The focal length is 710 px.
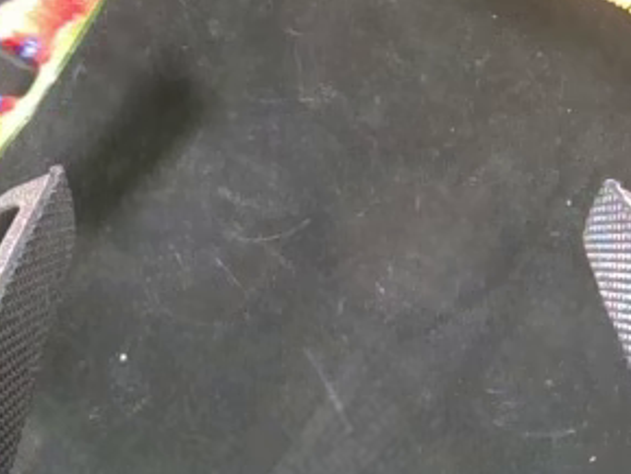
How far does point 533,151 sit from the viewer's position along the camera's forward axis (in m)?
0.273

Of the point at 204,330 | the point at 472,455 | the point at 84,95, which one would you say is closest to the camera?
the point at 472,455

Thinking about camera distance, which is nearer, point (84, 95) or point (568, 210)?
point (568, 210)

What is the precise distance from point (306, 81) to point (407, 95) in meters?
0.041

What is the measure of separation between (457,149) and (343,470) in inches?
5.07

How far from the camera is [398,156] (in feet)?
0.920

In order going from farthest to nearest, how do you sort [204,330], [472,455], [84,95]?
[84,95]
[204,330]
[472,455]

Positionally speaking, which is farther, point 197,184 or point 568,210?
point 197,184

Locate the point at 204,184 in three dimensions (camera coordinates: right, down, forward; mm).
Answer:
(-46, -22, 290)

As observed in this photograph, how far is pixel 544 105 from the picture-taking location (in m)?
0.276

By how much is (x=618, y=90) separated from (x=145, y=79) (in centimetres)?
19.0

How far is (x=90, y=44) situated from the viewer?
0.309 metres

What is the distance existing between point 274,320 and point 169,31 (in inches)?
5.23

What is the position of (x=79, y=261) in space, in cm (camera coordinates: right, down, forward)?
(-9.9, 1.0, 29.3)

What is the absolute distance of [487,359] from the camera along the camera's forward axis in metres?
0.263

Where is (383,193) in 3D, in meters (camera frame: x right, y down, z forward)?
(0.026, -0.017, 0.279)

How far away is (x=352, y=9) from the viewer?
29.3 centimetres

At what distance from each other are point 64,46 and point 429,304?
16.1 cm

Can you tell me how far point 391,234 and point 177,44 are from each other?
12.3 cm

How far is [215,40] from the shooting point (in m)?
0.300

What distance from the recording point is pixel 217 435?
273mm

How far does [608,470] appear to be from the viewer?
0.825 ft

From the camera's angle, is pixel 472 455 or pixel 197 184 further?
pixel 197 184
